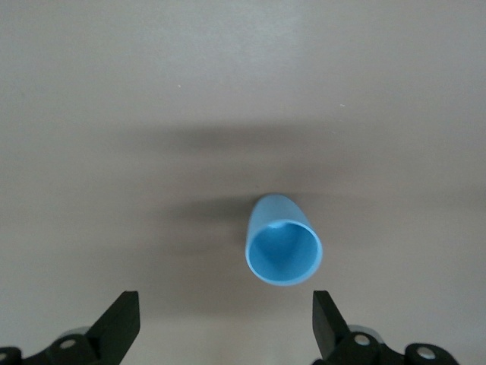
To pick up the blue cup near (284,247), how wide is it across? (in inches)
About 3.4 in

